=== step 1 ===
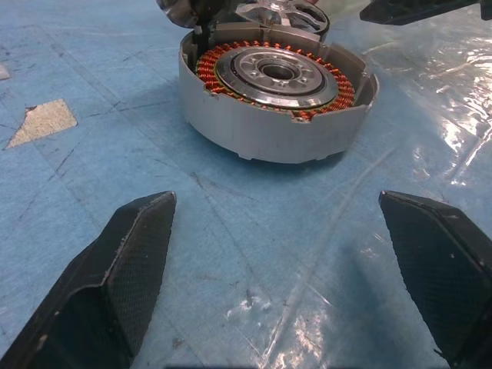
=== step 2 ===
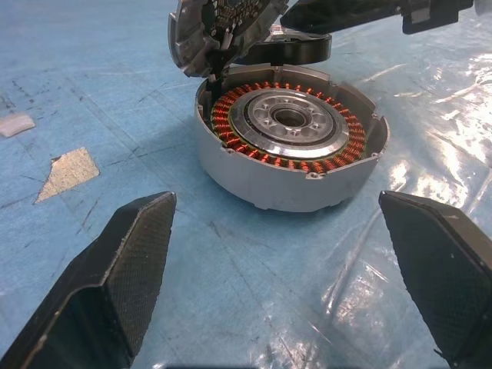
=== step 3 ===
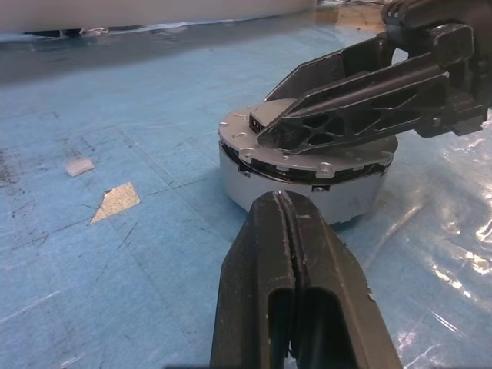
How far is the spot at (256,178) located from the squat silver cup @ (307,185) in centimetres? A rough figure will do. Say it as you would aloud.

two centimetres

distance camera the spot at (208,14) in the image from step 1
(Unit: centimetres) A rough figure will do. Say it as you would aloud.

fifteen centimetres

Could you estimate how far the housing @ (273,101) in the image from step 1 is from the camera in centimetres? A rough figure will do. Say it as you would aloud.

thirteen centimetres

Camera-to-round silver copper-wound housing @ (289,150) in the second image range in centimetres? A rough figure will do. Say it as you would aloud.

thirteen centimetres

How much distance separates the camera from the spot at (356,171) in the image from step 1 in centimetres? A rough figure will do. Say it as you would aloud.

fifteen centimetres

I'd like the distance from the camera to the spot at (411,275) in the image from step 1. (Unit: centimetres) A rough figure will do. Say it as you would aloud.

eight centimetres

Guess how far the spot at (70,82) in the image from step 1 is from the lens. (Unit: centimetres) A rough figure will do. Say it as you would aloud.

sixteen centimetres

